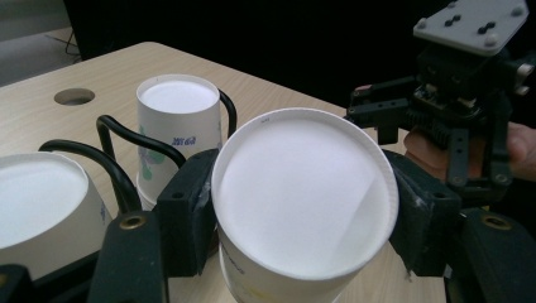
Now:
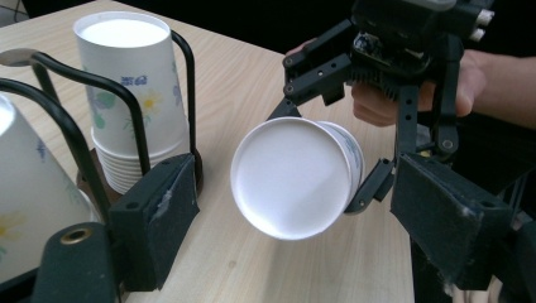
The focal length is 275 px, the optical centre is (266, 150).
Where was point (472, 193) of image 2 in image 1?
on the gripper
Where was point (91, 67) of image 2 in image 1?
[147, 129]
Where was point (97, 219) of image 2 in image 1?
hidden
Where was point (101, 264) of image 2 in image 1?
on the gripper
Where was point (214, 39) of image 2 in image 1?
[246, 81]
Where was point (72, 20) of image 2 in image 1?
[119, 62]
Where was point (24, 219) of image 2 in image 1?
hidden
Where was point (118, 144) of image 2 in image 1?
hidden
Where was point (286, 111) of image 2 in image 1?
hidden
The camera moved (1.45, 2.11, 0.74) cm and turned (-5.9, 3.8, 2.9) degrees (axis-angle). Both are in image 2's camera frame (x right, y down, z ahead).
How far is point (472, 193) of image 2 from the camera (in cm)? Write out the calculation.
Match in image 1: it moves with the camera, so can't triangulate
Depth ≈ 6.6 cm
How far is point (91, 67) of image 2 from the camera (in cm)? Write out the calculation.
Match in image 1: (147, 129)
Lens distortion: small
With the camera's turn undone = (147, 129) rotated by (5.9, -3.8, -2.9) degrees = (121, 106)
Shift in y = 106 − 67 = 39 px
Pixels from centre = 106 − 150 = -44 px
Depth = (focal length × move down − pixels from centre × move ahead) / shift = (275 × 2.11 − (-44) × 0.74) / 39 = (580.25 − (-32.56)) / 39 = 612.81 / 39 = 15.7 cm
